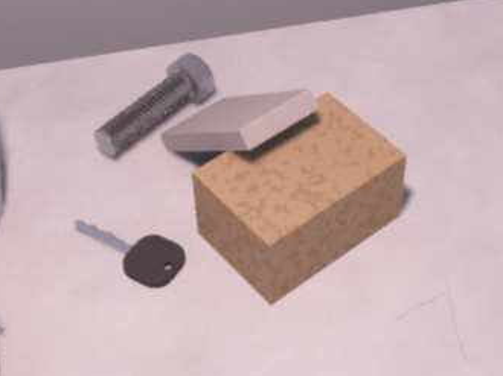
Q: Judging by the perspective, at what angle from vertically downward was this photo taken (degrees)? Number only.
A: 41
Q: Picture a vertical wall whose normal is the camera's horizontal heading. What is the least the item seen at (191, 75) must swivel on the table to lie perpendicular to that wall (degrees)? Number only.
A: 44
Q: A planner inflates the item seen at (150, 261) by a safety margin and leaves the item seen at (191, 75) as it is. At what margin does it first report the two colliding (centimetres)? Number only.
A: 4
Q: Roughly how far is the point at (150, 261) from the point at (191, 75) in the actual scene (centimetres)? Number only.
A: 11
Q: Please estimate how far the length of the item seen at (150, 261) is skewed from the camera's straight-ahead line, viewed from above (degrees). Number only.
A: 56
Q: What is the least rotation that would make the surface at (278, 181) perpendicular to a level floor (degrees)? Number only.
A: 90
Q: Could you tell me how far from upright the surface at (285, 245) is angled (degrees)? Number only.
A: 1
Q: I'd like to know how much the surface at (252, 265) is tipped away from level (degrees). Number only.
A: 90
